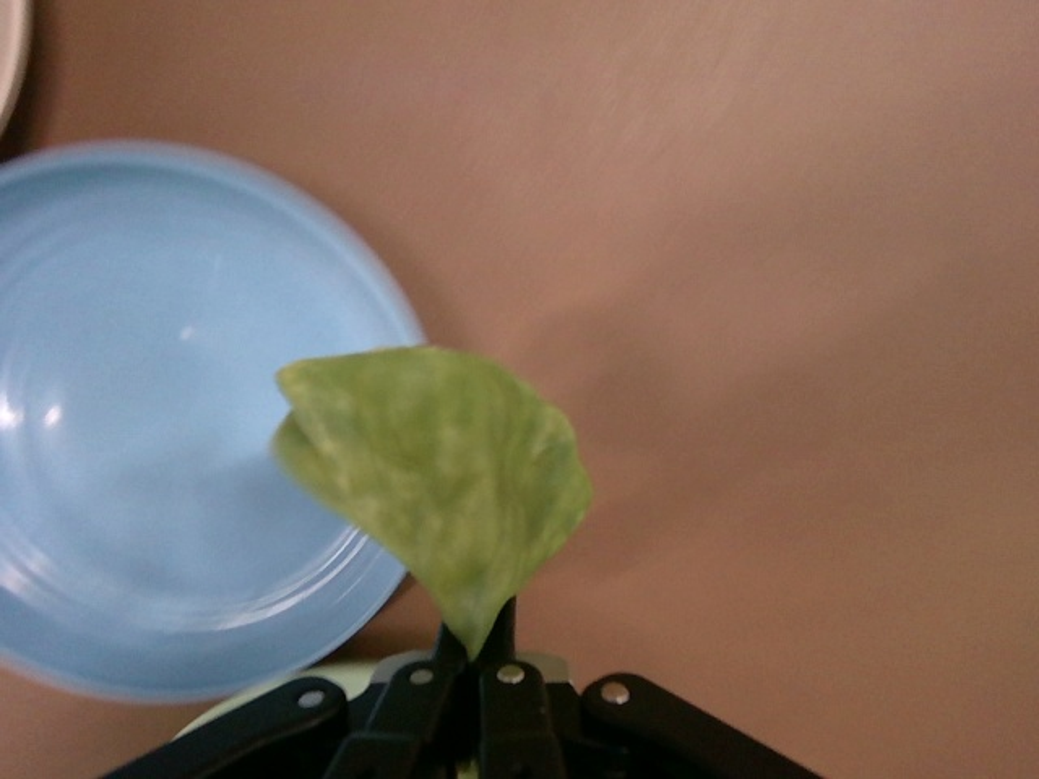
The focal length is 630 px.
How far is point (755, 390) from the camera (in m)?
0.254
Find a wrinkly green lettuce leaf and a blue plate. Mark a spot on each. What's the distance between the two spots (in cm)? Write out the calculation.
Wrinkly green lettuce leaf: pixel (419, 442), depth ≈ 13.1 cm
Blue plate: pixel (171, 572), depth ≈ 24.1 cm
Gap in the image plane ≈ 12.9 cm
Depth gap = 24.1 − 13.1 = 11.0 cm
Straight-line distance = √(gap in the image plane² + depth gap²) = √(12.9² + 11.0²) = 17.0 cm
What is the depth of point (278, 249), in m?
0.221
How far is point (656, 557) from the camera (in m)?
0.262
